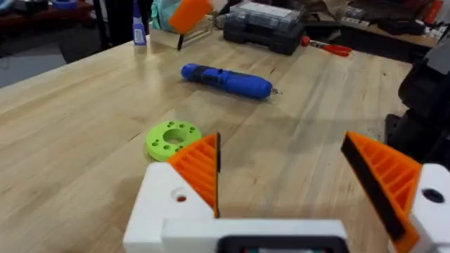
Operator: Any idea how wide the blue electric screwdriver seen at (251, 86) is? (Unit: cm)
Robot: 4.1 centimeters
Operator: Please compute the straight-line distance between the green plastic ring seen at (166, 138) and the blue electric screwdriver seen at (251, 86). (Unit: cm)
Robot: 21.9 centimeters
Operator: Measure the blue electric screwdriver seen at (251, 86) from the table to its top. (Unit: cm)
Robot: 4.3 centimeters
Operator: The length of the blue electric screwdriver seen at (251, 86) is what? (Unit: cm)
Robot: 22.8 centimeters
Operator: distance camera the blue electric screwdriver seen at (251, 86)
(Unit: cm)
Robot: 53.7 centimeters
